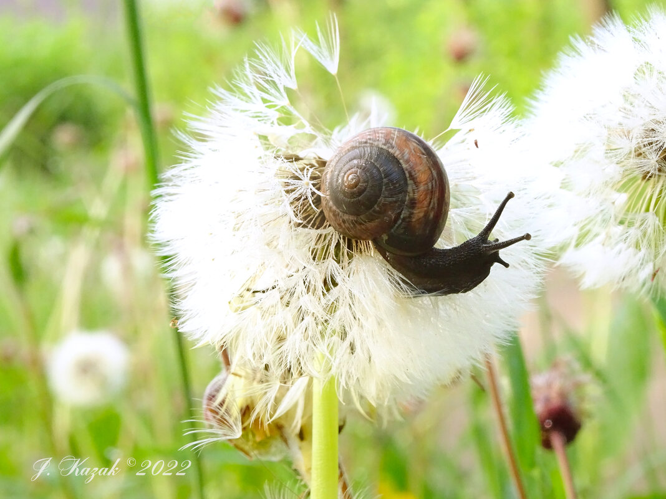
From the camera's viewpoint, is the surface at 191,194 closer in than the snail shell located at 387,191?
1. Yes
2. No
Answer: 2.
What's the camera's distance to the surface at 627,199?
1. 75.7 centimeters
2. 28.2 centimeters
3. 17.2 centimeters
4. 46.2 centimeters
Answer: 3.
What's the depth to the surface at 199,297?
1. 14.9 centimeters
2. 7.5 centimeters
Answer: 1.
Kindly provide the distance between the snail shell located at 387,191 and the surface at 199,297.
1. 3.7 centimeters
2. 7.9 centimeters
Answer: 1.
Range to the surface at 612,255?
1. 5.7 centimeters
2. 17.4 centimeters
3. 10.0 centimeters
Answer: 2.
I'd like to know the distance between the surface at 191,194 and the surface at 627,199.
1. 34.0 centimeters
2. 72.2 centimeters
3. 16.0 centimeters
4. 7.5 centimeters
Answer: 4.
